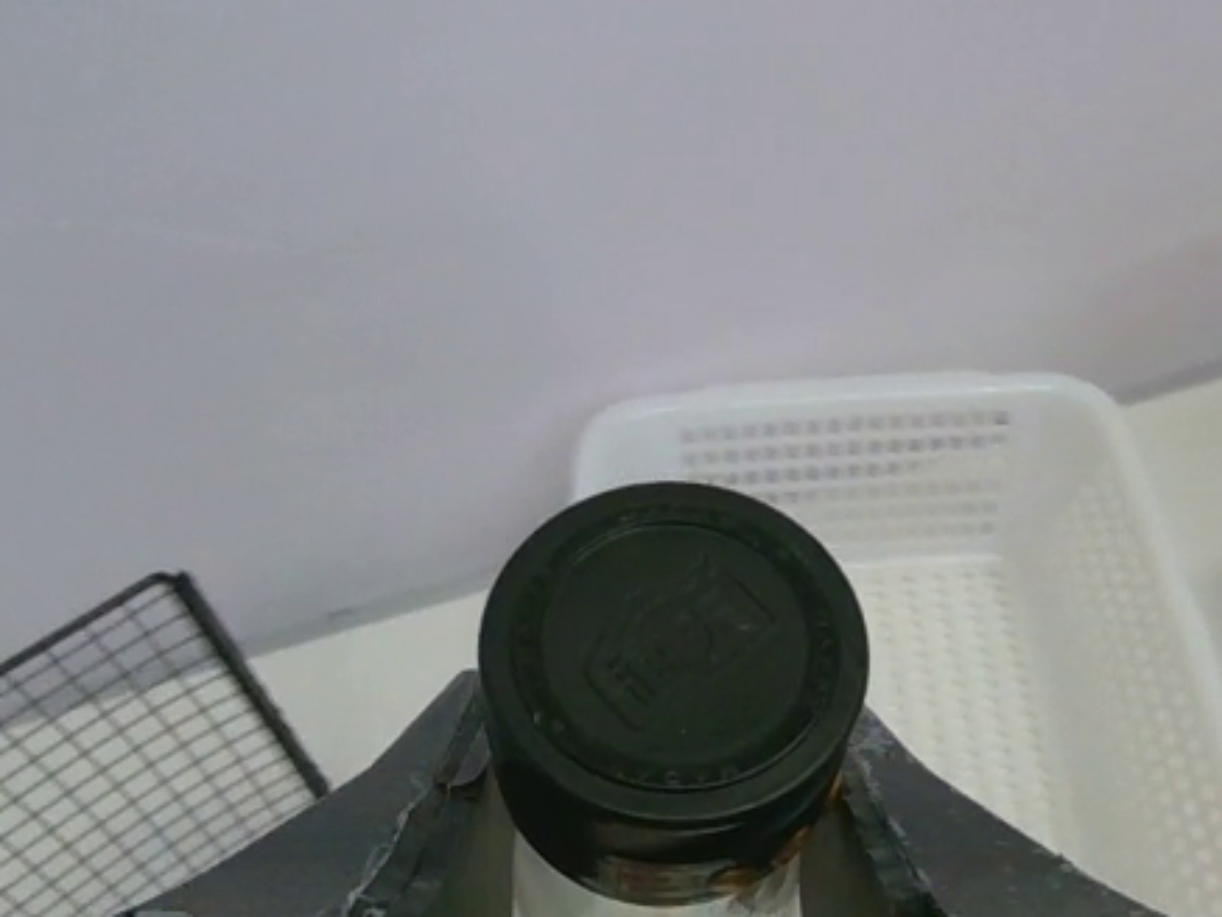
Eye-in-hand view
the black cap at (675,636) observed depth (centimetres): 10.3
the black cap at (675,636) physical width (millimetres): 32
